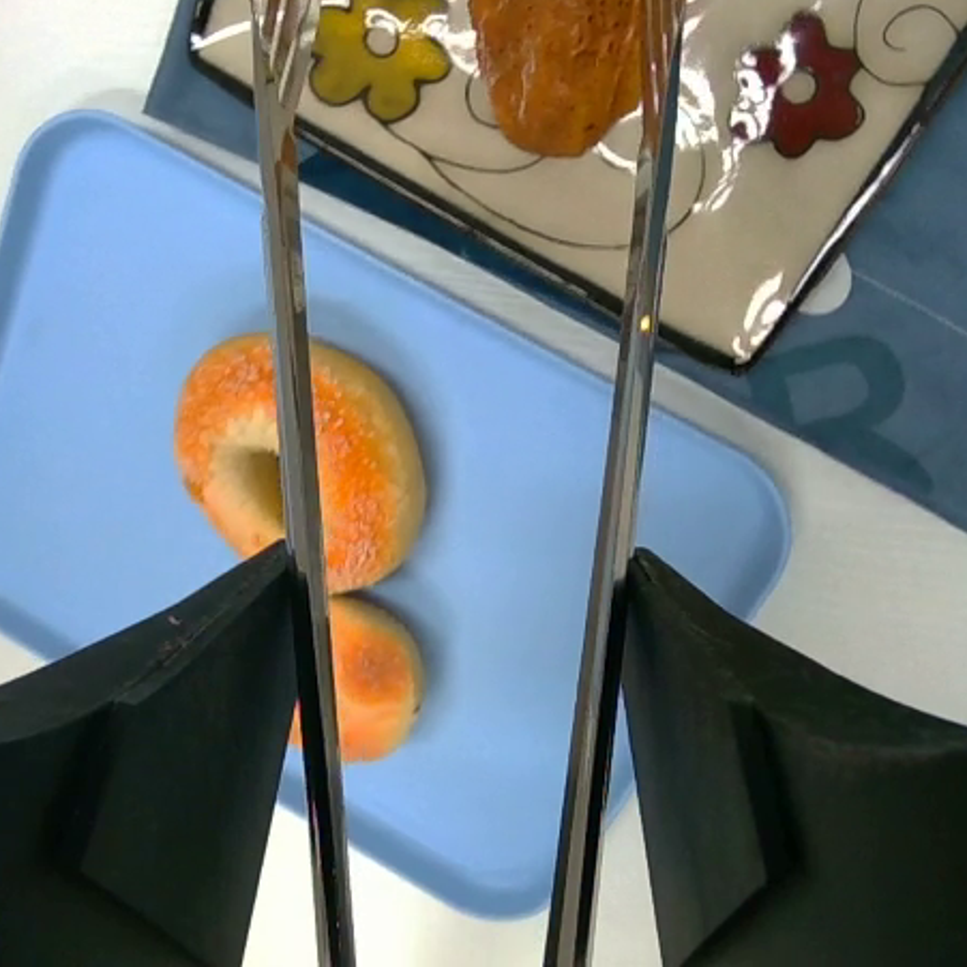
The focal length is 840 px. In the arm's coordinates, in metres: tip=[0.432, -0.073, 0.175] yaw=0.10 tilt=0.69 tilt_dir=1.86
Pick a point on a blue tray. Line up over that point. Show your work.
Blue tray: at (63, 532)
Where the gripper would land: (544, 429)
Gap right in the picture ~ -0.202 m
Gap up in the picture ~ -0.052 m
Picture right, in the arm's axes = (cos(yaw), sin(yaw)) = (cos(0.10), sin(0.10)) = (0.995, 0.100)
Picture up, in the arm's axes = (-sin(yaw), cos(yaw)) = (-0.100, 0.995)
Move = gap right * picture right + gap up * picture up = -0.202 * (0.995, 0.100) + (-0.052) * (-0.100, 0.995) = (-0.196, -0.072) m
New position = tip + move = (0.432, -0.073) + (-0.196, -0.072) = (0.236, -0.145) m
Length of the move = sqrt((-0.196)**2 + (-0.072)**2) = 0.209 m
Lined up before moving (within 0.02 m)? 0.209 >= 0.02, so no
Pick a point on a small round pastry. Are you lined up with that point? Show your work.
Small round pastry: at (378, 665)
Where the gripper would land: (544, 429)
Gap right in the picture ~ -0.056 m
Gap up in the picture ~ -0.083 m
Picture right, in the arm's axes = (cos(yaw), sin(yaw)) = (cos(0.10), sin(0.10)) = (0.995, 0.100)
Picture up, in the arm's axes = (-sin(yaw), cos(yaw)) = (-0.100, 0.995)
Move = gap right * picture right + gap up * picture up = -0.056 * (0.995, 0.100) + (-0.083) * (-0.100, 0.995) = (-0.047, -0.088) m
New position = tip + move = (0.432, -0.073) + (-0.047, -0.088) = (0.385, -0.161) m
Length of the move = sqrt((-0.047)**2 + (-0.088)**2) = 0.100 m
Lined up (within 0.02 m)? 0.100 >= 0.02, so no
